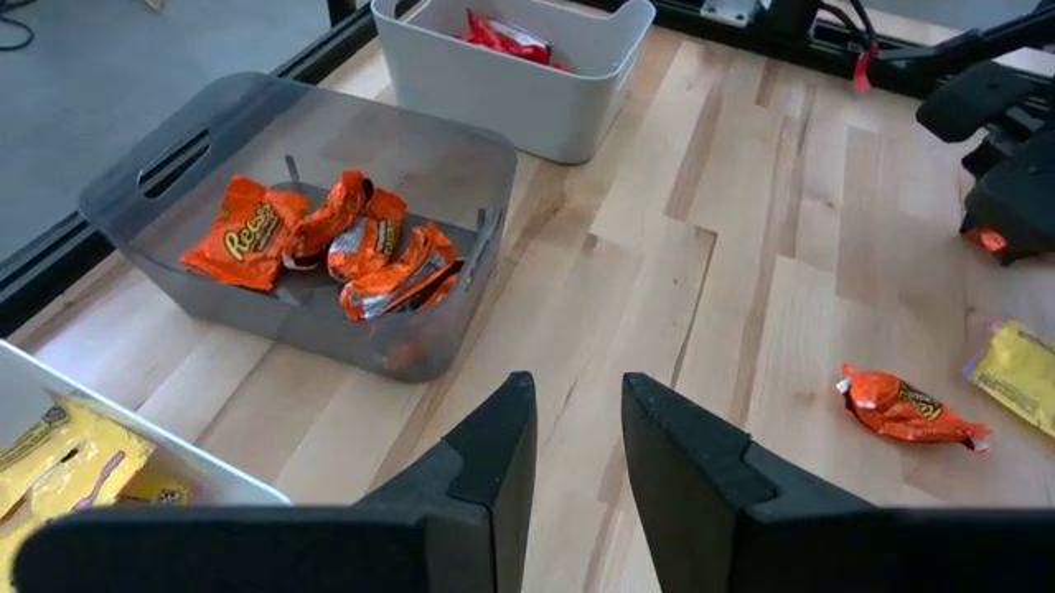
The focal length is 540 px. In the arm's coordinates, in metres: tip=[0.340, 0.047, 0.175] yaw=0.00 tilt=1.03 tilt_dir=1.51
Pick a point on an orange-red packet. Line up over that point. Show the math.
Orange-red packet: at (375, 289)
Spot straight below the gripper: (518, 582)
Gap right in the image: about -0.088 m
Gap up in the image: about 0.145 m
Image right, in the arm's axes = (cos(yaw), sin(yaw)) = (cos(0.00), sin(0.00)) = (1.000, 0.000)
Image up, in the arm's axes = (-sin(yaw), cos(yaw)) = (0.000, 1.000)
Move = gap right * image right + gap up * image up = -0.088 * (1.000, 0.000) + 0.145 * (0.000, 1.000) = (-0.088, 0.145) m
New position = tip + move = (0.340, 0.047) + (-0.088, 0.145) = (0.252, 0.192) m
Length of the move = sqrt((-0.088)^2 + 0.145^2) = 0.170 m
Lined up before the move (within 0.02 m)? 0.170 >= 0.02, so no
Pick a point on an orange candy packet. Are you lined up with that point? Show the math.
Orange candy packet: at (887, 404)
Spot straight below the gripper: (518, 582)
Gap right in the image: about 0.207 m
Gap up in the image: about 0.089 m
Image right, in the arm's axes = (cos(yaw), sin(yaw)) = (cos(0.00), sin(0.00)) = (1.000, 0.000)
Image up, in the arm's axes = (-sin(yaw), cos(yaw)) = (0.000, 1.000)
Move = gap right * image right + gap up * image up = 0.207 * (1.000, 0.000) + 0.089 * (0.000, 1.000) = (0.207, 0.089) m
New position = tip + move = (0.340, 0.047) + (0.207, 0.089) = (0.547, 0.136) m
Length of the move = sqrt(0.207^2 + 0.089^2) = 0.225 m
Lined up (within 0.02 m)? 0.225 >= 0.02, so no
